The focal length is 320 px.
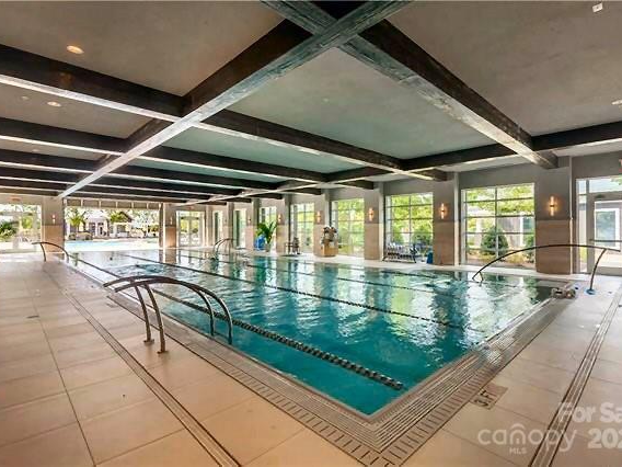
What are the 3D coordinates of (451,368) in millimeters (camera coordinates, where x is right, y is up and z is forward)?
(1177, -1127, 2659)

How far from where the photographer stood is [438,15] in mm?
2741

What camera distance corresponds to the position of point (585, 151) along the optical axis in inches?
295

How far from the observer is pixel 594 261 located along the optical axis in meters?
8.12

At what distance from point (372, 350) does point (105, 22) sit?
13.0ft

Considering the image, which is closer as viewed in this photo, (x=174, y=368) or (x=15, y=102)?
(x=174, y=368)

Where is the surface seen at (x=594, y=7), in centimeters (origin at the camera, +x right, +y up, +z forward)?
(233, 186, 259)

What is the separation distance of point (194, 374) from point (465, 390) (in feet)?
6.66

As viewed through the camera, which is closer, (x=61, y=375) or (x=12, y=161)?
(x=61, y=375)

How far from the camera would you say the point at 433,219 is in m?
10.7

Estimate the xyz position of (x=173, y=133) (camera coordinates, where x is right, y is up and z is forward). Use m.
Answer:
(-2.17, 1.59, 5.19)

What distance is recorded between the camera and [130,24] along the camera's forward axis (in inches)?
114

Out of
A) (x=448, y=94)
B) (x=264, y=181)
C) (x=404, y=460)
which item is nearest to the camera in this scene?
(x=404, y=460)

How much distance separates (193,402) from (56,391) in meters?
1.03

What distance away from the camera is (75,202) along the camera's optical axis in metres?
22.6

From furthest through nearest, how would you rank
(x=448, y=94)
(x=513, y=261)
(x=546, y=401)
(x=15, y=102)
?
1. (x=513, y=261)
2. (x=15, y=102)
3. (x=448, y=94)
4. (x=546, y=401)

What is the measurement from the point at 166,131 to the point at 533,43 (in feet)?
16.0

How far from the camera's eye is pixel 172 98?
14.4 ft

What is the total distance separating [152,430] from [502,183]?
10210mm

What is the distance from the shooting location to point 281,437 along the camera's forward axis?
68.6 inches

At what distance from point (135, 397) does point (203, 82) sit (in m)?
3.47

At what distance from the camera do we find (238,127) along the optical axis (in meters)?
5.15

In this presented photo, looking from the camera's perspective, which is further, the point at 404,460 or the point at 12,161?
the point at 12,161
